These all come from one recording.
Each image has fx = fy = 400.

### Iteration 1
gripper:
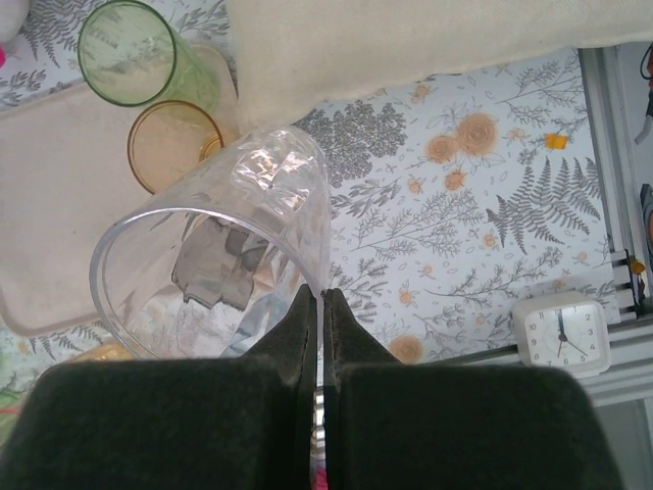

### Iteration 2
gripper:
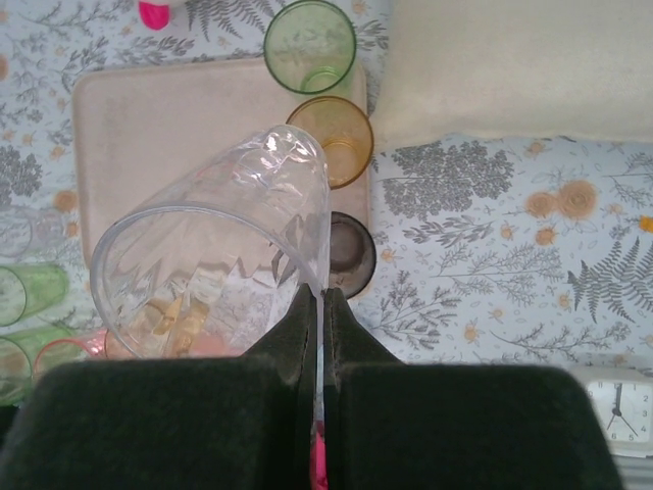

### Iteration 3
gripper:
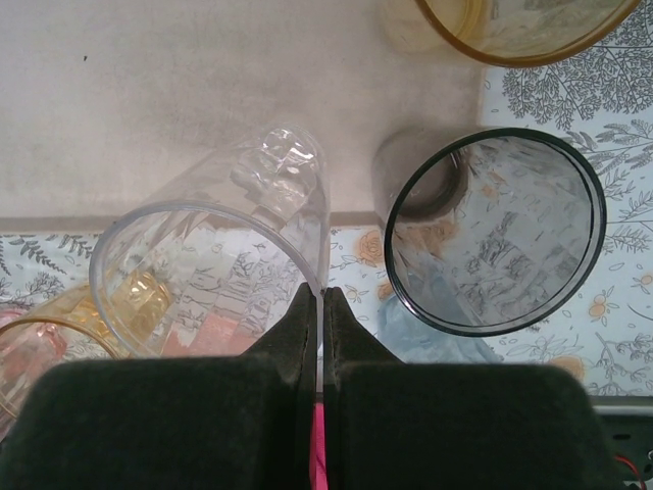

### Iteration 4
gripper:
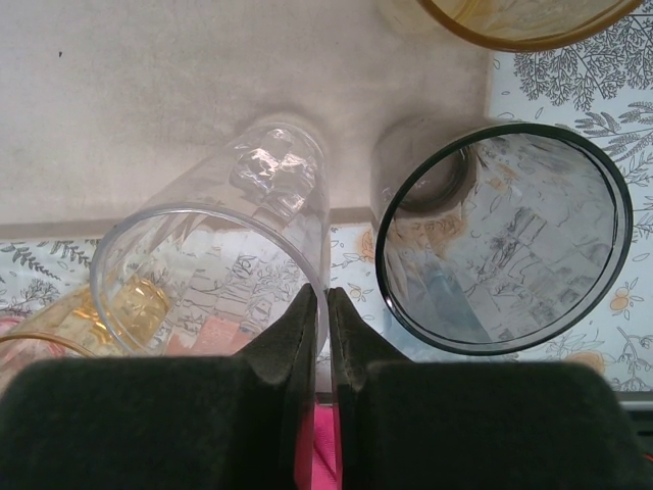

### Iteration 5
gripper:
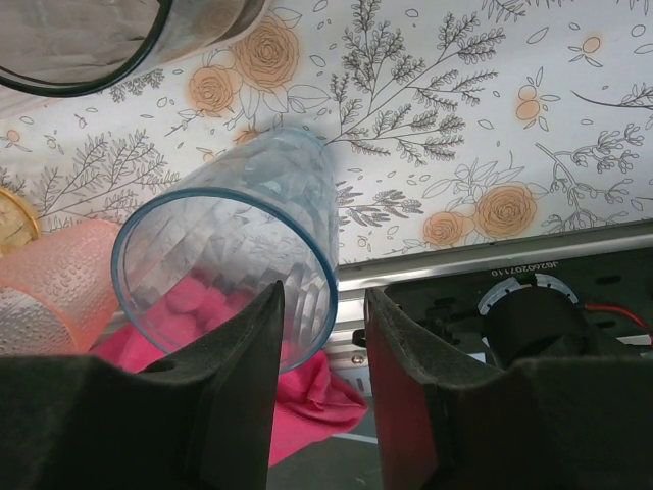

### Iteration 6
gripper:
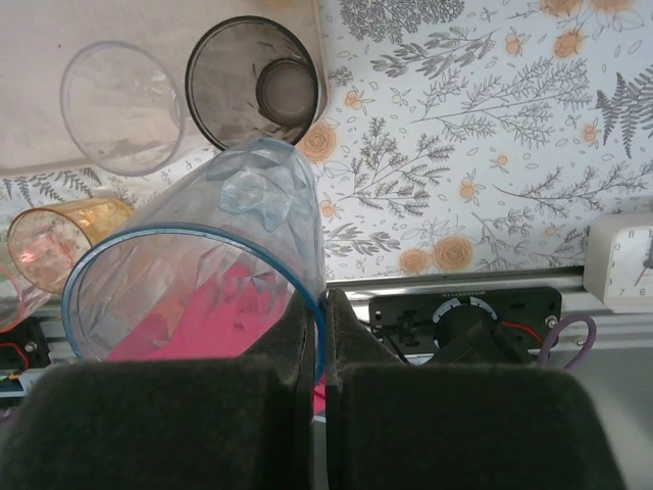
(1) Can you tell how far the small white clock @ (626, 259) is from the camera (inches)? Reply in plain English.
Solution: I'd estimate 14.6 inches.
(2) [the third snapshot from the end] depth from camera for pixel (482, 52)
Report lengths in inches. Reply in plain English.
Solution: Pixel (482, 52) sits about 9.2 inches away.
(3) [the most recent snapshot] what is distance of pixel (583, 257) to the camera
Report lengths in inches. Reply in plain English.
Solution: I'd estimate 15.9 inches.
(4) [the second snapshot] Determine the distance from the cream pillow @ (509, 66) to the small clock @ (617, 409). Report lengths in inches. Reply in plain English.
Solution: About 15.7 inches, straight-line.
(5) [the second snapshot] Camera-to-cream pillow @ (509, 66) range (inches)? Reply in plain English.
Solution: The depth is 14.0 inches.
